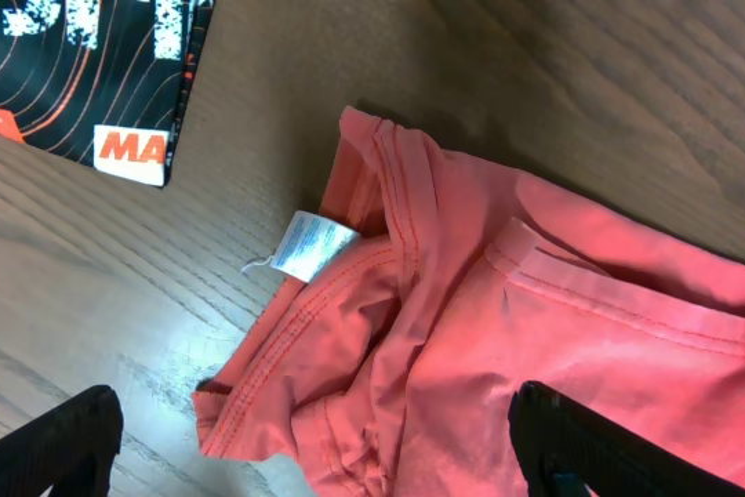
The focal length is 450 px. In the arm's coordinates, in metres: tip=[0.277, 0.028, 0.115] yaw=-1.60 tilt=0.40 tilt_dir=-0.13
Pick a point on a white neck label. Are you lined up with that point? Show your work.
White neck label: pixel (313, 247)
Going straight down, the gripper lands at: (304, 305)
Offset right in the picture ≈ 0.004 m
Offset up in the picture ≈ 0.027 m
Picture right, in the arm's axes = (cos(yaw), sin(yaw)) = (cos(-1.60), sin(-1.60)) = (-0.029, -1.000)
Picture up, in the arm's axes = (-sin(yaw), cos(yaw)) = (1.000, -0.029)
Move = offset right · picture right + offset up · picture up = 0.004 · (-0.029, -1.000) + 0.027 · (1.000, -0.029) = (0.027, -0.005) m
Target = tip + move = (0.277, 0.028) + (0.027, -0.005) = (0.304, 0.023) m
Length of the move = √(0.027² + (-0.005)²) = 0.027 m
Lined up (within 0.02 m)? 0.027 ≥ 0.02, so no
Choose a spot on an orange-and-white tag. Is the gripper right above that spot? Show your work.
Orange-and-white tag: pixel (134, 149)
Going straight down, the gripper lands at: (304, 305)
Offset right in the picture ≈ -0.077 m
Offset up in the picture ≈ 0.072 m
Picture right, in the arm's axes = (cos(yaw), sin(yaw)) = (cos(-1.60), sin(-1.60)) = (-0.029, -1.000)
Picture up, in the arm's axes = (-sin(yaw), cos(yaw)) = (1.000, -0.029)
Move = offset right · picture right + offset up · picture up = -0.077 · (-0.029, -1.000) + 0.072 · (1.000, -0.029) = (0.074, 0.075) m
Target = tip + move = (0.277, 0.028) + (0.074, 0.075) = (0.351, 0.103) m
Length of the move = √(0.074² + 0.075²) = 0.105 m
Lined up (within 0.02 m)? 0.105 ≥ 0.02, so no
